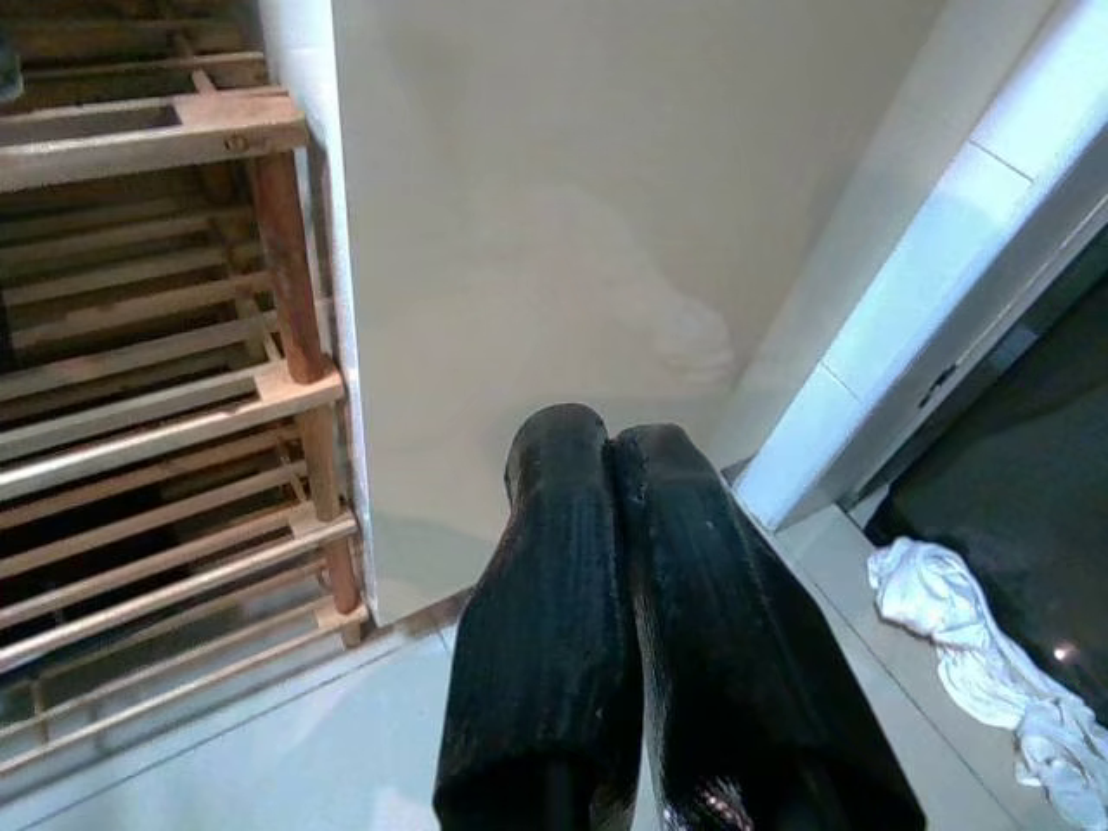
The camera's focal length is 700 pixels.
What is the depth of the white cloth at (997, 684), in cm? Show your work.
Real size ≈ 11.9 cm
Opposite edges: (965, 712), (1029, 657)
Size in pixels = √((1029 − 965)² + (712 − 657)²) = 84 px
Distance = focal length × real size ÷ size in pixels = 700 × 11.9 ÷ 84 = 99.2 cm
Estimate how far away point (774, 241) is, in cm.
59.5
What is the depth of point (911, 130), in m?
0.577
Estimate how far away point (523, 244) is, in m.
0.434
